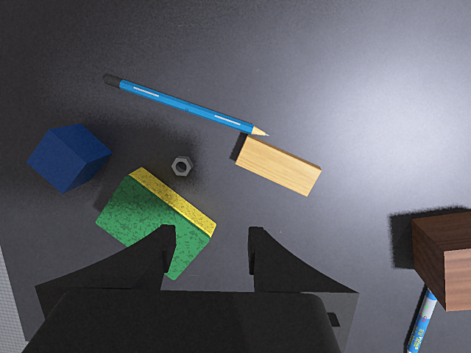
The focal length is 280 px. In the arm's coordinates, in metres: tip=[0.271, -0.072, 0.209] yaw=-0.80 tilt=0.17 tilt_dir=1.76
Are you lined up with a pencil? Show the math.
Pencil: pixel (182, 105)
Going straight down, the gripper lands at: (238, 174)
Offset right in the image ≈ -0.048 m
Offset up in the image ≈ 0.060 m
Image right, in the arm's axes = (cos(yaw), sin(yaw)) = (cos(-0.80), sin(-0.80)) = (0.697, -0.717)
Image up, in the arm's axes = (-sin(yaw), cos(yaw)) = (0.717, 0.697)
Move = offset right × image right + offset up × image up = -0.048 × (0.697, -0.717) + 0.060 × (0.717, 0.697) = (0.010, 0.076) m
Goal = tip + move = (0.271, -0.072) + (0.010, 0.076) = (0.281, 0.004) m
Length of the move = √(0.010² + 0.076²) = 0.077 m
Lined up (within 0.02 m)? 0.077 ≥ 0.02, so no
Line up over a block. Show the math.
Block: pixel (278, 165)
Going straight down, the gripper lands at: (238, 174)
Offset right in the image ≈ 0.035 m
Offset up in the image ≈ 0.015 m
Image right, in the arm's axes = (cos(yaw), sin(yaw)) = (cos(-0.80), sin(-0.80)) = (0.697, -0.717)
Image up, in the arm's axes = (-sin(yaw), cos(yaw)) = (0.717, 0.697)
Move = offset right × image right + offset up × image up = 0.035 × (0.697, -0.717) + 0.015 × (0.717, 0.697) = (0.035, -0.015) m
Goal = tip + move = (0.271, -0.072) + (0.035, -0.015) = (0.306, -0.087) m
Length of the move = √(0.035² + (-0.015)²) = 0.038 m
Lined up before moving (within 0.02 m)? 0.038 ≥ 0.02, so no
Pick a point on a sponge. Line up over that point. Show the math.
Sponge: pixel (151, 209)
Going straight down, the gripper lands at: (238, 174)
Offset right in the image ≈ -0.070 m
Offset up in the image ≈ -0.026 m
Image right, in the arm's axes = (cos(yaw), sin(yaw)) = (cos(-0.80), sin(-0.80)) = (0.697, -0.717)
Image up, in the arm's axes = (-sin(yaw), cos(yaw)) = (0.717, 0.697)
Move = offset right × image right + offset up × image up = -0.070 × (0.697, -0.717) + (-0.026) × (0.717, 0.697) = (-0.067, 0.032) m
Goal = tip + move = (0.271, -0.072) + (-0.067, 0.032) = (0.204, -0.040) m
Length of the move = √((-0.067)² + 0.032²) = 0.074 m
Lined up before moving (within 0.02 m)? 0.074 ≥ 0.02, so no
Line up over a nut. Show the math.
Nut: pixel (177, 168)
Going straight down, the gripper lands at: (238, 174)
Offset right in the image ≈ -0.056 m
Offset up in the image ≈ 0.004 m
Image right, in the arm's axes = (cos(yaw), sin(yaw)) = (cos(-0.80), sin(-0.80)) = (0.697, -0.717)
Image up, in the arm's axes = (-sin(yaw), cos(yaw)) = (0.717, 0.697)
Move = offset right × image right + offset up × image up = -0.056 × (0.697, -0.717) + 0.004 × (0.717, 0.697) = (-0.036, 0.043) m
Goal = tip + move = (0.271, -0.072) + (-0.036, 0.043) = (0.235, -0.029) m
Length of the move = √((-0.036)² + 0.043²) = 0.056 m
Lined up before moving (within 0.02 m)? 0.056 ≥ 0.02, so no
